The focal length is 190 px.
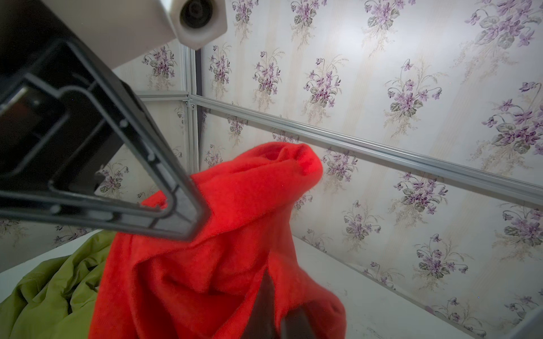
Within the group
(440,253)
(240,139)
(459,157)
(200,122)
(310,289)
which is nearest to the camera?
(310,289)

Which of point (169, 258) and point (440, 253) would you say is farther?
point (440, 253)

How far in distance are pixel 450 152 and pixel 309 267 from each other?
19.27 inches

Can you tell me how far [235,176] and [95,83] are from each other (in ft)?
0.20

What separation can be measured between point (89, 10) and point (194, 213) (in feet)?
0.31

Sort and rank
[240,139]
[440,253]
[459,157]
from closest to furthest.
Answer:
[459,157], [440,253], [240,139]

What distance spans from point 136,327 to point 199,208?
59mm

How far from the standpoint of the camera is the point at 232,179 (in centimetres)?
8.7

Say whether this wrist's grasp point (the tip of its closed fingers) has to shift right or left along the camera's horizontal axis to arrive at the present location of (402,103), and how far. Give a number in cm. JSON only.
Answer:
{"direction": "right", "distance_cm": 33.9}

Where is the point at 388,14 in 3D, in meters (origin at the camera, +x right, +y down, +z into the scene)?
(0.283, -0.358, 0.472)

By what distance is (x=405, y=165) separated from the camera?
49.6 centimetres

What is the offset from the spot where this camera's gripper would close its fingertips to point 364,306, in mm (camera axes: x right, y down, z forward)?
(253, 313, 438)

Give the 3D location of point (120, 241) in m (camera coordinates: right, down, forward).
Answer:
(-0.068, 0.031, 0.084)

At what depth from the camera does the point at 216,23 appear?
0.11 meters

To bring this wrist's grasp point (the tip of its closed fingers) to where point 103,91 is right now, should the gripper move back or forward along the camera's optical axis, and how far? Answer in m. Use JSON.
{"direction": "back", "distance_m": 0.021}

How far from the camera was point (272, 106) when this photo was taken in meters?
0.71

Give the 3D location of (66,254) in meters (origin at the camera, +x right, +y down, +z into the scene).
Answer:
(-0.582, 0.227, 0.531)

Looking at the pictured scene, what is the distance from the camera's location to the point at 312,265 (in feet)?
2.04

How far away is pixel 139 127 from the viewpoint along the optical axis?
76mm

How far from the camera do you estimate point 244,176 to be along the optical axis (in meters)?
0.09

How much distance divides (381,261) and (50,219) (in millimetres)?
755

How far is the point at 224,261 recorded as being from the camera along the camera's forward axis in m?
0.09

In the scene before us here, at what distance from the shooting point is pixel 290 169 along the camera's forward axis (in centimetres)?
9.8

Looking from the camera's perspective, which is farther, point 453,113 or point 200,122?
point 200,122

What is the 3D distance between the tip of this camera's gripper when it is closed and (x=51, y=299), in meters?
0.51

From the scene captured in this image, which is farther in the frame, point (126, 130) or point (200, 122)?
point (200, 122)

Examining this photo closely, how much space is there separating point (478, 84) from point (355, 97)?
0.26 metres
